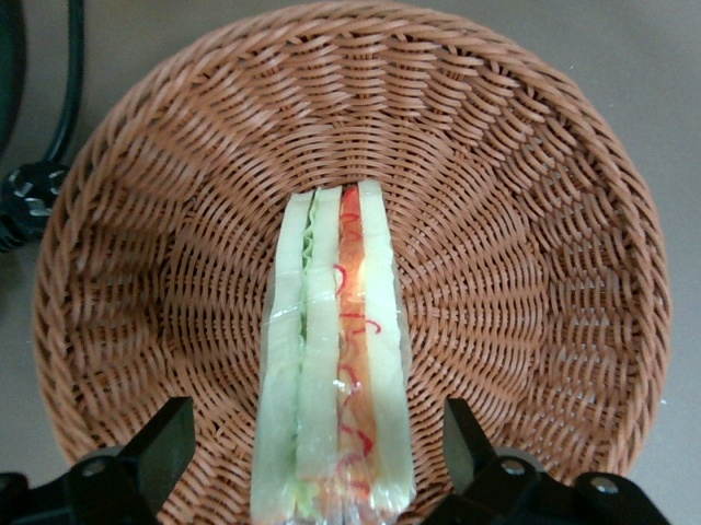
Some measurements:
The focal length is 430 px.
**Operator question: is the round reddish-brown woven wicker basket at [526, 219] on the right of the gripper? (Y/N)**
Y

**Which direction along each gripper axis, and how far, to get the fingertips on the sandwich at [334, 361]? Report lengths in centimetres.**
You'd move 0.5 cm right, 2.2 cm up and 1.1 cm back.

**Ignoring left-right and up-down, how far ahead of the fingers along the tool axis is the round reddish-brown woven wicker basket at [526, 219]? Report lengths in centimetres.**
The round reddish-brown woven wicker basket at [526, 219] is 8.8 cm ahead.

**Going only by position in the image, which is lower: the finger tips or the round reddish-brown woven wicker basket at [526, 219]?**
The finger tips are lower in the image.

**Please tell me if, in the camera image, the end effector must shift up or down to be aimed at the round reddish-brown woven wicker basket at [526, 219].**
Needs to go up.

